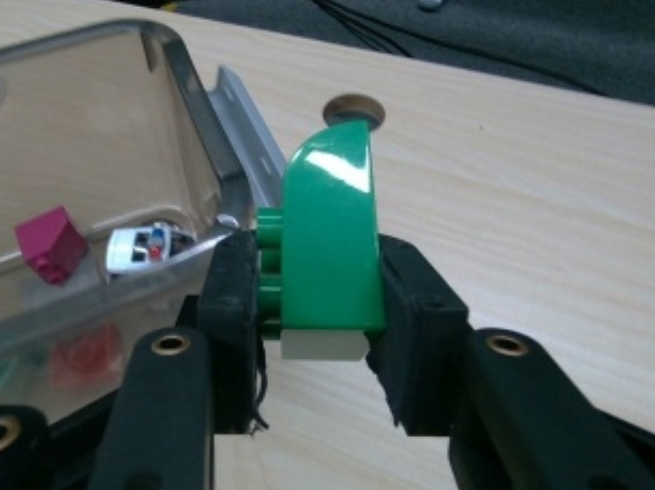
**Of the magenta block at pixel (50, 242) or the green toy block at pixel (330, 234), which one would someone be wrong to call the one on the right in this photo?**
The magenta block

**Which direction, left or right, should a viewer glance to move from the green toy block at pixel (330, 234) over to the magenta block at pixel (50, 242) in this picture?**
Left

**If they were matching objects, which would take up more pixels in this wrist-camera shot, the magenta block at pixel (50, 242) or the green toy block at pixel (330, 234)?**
The green toy block

